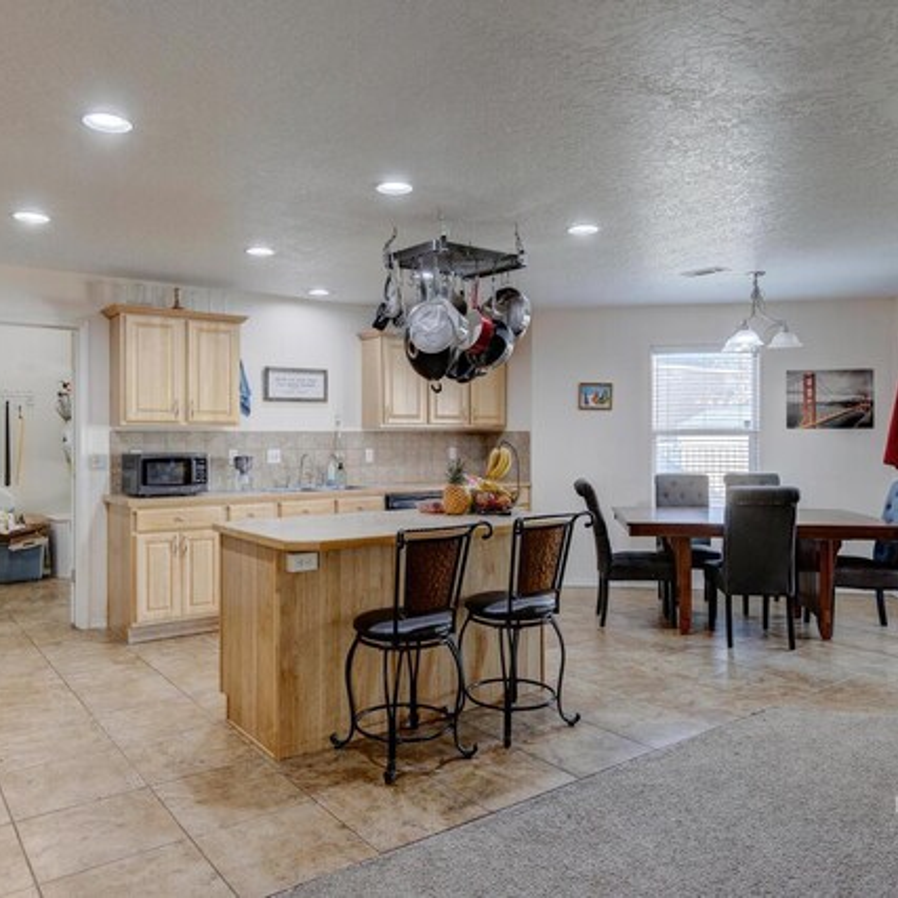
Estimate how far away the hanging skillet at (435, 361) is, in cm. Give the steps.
Edge pixels: (404, 349), (455, 359)
True size ≈ 25.1 cm
Size in pixels = sqrt((455 - 404)^2 + (359 - 349)^2) = 52 px
Focal length ≈ 790 px
Depth = focal length * true size / size in pixels = 790 * 25.1 / 52 = 381.3 cm
